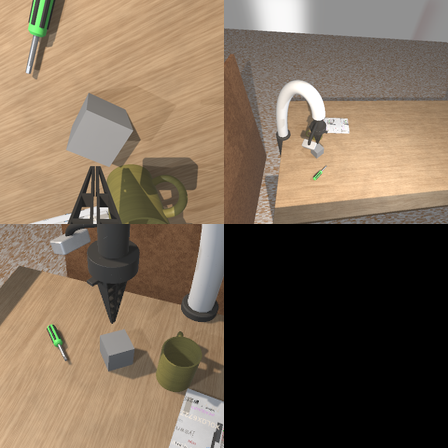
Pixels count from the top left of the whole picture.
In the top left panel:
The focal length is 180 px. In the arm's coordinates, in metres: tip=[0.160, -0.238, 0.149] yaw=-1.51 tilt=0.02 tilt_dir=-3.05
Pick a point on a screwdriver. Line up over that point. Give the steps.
Screwdriver: pixel (40, 14)
Going straight down, the gripper lands at: (95, 132)
Gap right in the picture ≈ -0.057 m
Gap up in the picture ≈ 0.119 m
Picture right, in the arm's axes = (cos(yaw), sin(yaw)) = (cos(-1.51), sin(-1.51)) = (0.061, -0.998)
Picture up, in the arm's axes = (-sin(yaw), cos(yaw)) = (0.998, 0.061)
Move = gap right × picture right + gap up × picture up = -0.057 × (0.061, -0.998) + 0.119 × (0.998, 0.061) = (0.115, 0.064) m
New position = tip + move = (0.160, -0.238) + (0.115, 0.064) = (0.275, -0.174) m
Length of the move = √(0.115² + 0.064²) = 0.132 m
Lined up before the move (within 0.02 m)? 0.132 ≥ 0.02, so no
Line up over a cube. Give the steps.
Cube: pixel (99, 130)
Going straight down, the gripper lands at: (95, 132)
Gap right in the picture ≈ 0.004 m
Gap up in the picture ≈ 0.003 m
Picture right, in the arm's axes = (cos(yaw), sin(yaw)) = (cos(-1.51), sin(-1.51)) = (0.061, -0.998)
Picture up, in the arm's axes = (-sin(yaw), cos(yaw)) = (0.998, 0.061)
Move = gap right × picture right + gap up × picture up = 0.004 × (0.061, -0.998) + 0.003 × (0.998, 0.061) = (0.003, -0.004) m
New position = tip + move = (0.160, -0.238) + (0.003, -0.004) = (0.163, -0.242) m
Length of the move = √(0.003² + (-0.004)²) = 0.005 m
Lined up before the move (within 0.02 m)? 0.005 < 0.02, so yes
